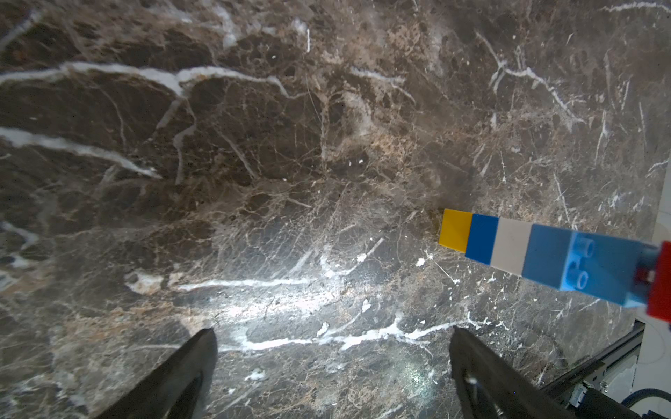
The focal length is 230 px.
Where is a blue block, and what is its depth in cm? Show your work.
Location: (483, 224)
Edges: (477, 260), (486, 215)
Size in pixels = sqrt((486 - 477)^2 + (260 - 215)^2) = 46 px
Actual size: about 3.1 cm
Distance from the camera = focal length * actual size / size in pixels = 230 * 3.1 / 46 = 15.5 cm
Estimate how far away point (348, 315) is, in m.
0.188
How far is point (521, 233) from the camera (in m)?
0.148
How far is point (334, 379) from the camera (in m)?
0.190
